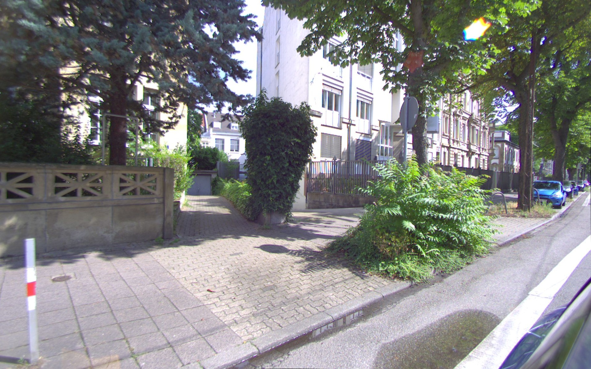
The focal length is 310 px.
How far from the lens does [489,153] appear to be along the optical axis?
148 feet

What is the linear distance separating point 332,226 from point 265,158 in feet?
8.26

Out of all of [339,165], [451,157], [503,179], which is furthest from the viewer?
[451,157]

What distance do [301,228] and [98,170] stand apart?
4511mm

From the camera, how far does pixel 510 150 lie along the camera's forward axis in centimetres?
5659

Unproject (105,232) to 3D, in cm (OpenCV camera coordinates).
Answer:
(-331, 88, 544)

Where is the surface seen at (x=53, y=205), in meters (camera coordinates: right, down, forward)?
(-3.83, 0.38, 4.91)

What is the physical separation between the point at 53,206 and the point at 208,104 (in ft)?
9.67

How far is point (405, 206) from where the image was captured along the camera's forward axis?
5.14m

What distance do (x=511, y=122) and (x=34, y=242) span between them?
30330mm

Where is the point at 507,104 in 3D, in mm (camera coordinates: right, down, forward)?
(14067, -4807, 19949)

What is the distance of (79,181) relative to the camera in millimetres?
5176

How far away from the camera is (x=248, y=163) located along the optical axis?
27.1 feet

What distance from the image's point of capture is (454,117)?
114 feet

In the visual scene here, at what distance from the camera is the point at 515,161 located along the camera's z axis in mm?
59983

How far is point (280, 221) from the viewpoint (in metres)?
8.25

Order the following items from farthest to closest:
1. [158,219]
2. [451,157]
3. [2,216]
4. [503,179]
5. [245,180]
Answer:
1. [451,157]
2. [503,179]
3. [245,180]
4. [158,219]
5. [2,216]

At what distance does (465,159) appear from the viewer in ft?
127

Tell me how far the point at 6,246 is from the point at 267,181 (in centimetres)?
488

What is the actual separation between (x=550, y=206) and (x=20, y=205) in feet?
61.2

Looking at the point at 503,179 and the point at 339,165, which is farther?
the point at 503,179

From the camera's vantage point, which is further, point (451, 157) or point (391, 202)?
point (451, 157)

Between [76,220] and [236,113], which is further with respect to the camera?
[236,113]
